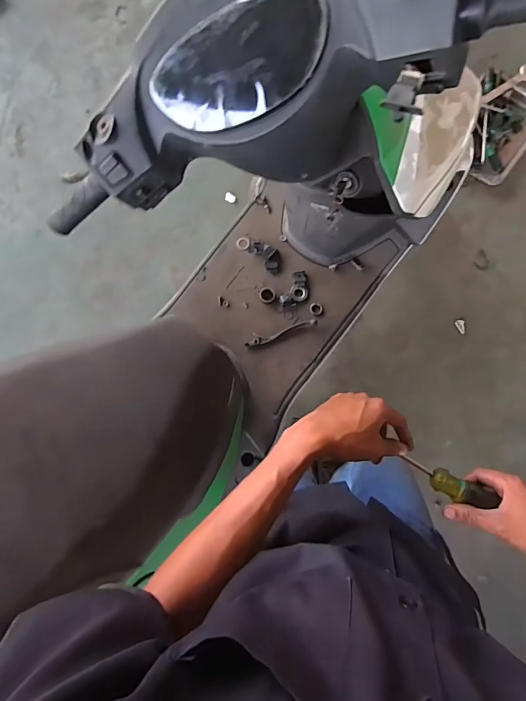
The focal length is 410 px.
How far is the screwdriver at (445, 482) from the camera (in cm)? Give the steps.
Opposite edges: (402, 458), (501, 497)
Real size across the line of sight: about 13.6 cm
Apparent size = sqrt((501 - 402)^2 + (497 - 458)^2) = 106 px
Distance from the camera = focal length * real size / apparent size = 410 * 13.6 / 106 = 52.6 cm
